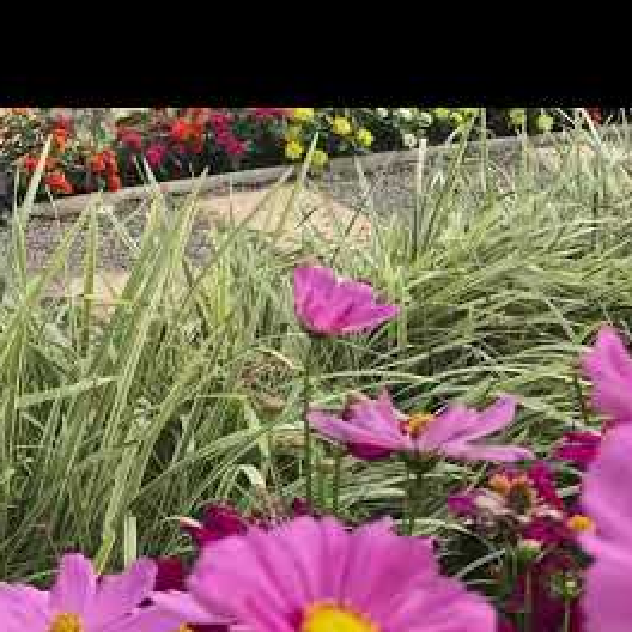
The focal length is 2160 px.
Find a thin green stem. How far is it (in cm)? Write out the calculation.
Position in the image: (305, 420)
Edges: (307, 503), (310, 338)
Size in pixels = sqrt((310 - 307)^2 + (503 - 338)^2) = 165 px
Physical size ≈ 5.6 cm
Distance from the camera = focal length * physical size / size in pixels = 2160 * 5.6 / 165 = 73.3 cm
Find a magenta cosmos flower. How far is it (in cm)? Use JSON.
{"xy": [355, 616], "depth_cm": 48.7}
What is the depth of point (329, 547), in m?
0.497
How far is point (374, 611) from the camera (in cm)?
48.9
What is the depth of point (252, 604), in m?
0.468
